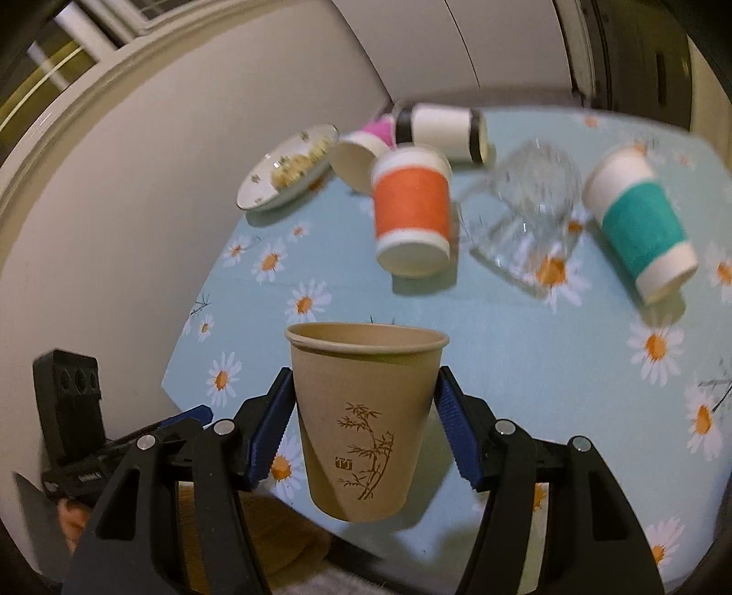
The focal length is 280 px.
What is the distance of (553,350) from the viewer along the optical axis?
152 millimetres

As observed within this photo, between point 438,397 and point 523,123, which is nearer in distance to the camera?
point 438,397

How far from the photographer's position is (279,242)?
35.4cm

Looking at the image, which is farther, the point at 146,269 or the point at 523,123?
the point at 146,269

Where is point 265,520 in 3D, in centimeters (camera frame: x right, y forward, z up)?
(-14.2, 30.1, -31.3)

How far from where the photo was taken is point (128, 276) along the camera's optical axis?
1.576 feet

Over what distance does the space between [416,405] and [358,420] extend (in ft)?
0.074

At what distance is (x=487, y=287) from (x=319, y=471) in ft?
0.550

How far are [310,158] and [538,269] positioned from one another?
1.111 feet

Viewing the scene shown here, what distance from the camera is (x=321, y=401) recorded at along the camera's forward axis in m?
0.094

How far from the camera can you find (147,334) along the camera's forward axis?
533mm

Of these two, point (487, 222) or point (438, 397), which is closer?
point (438, 397)

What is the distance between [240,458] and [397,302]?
0.178m

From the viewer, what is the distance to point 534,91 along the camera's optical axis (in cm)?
90.4

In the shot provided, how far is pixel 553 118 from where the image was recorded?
0.241 meters

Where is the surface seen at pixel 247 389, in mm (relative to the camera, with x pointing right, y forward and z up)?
(-116, 258, -85)

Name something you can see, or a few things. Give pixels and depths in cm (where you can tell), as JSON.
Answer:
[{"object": "white-and-black cup", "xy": [444, 131], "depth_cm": 23.3}, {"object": "orange-banded cup", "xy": [412, 211], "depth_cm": 18.9}, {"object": "teal-banded cup", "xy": [641, 224]}, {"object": "clear glass mug", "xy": [526, 206]}, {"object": "tan paper cup", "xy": [364, 421], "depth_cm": 9.2}]

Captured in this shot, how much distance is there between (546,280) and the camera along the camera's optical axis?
174mm
